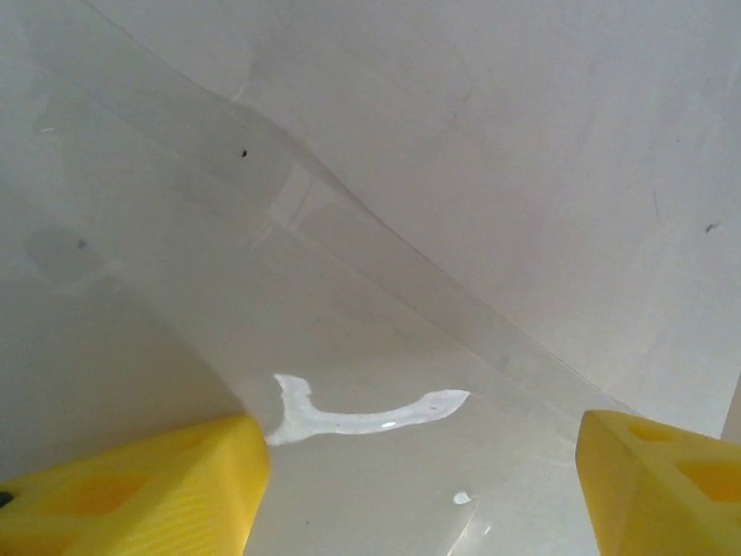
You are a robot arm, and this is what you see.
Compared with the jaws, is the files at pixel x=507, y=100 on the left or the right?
Right.

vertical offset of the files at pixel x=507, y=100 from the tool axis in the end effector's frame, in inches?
Up 2.2 inches.

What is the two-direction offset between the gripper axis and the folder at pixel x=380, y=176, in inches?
Left 0.2 inches, up 1.8 inches.

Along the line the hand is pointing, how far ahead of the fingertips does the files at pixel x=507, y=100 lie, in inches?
Roughly 1.1 inches.

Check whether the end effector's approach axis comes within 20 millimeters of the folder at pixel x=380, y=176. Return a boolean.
False

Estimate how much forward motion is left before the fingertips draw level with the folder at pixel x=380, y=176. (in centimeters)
Roughly 1.5 centimeters.

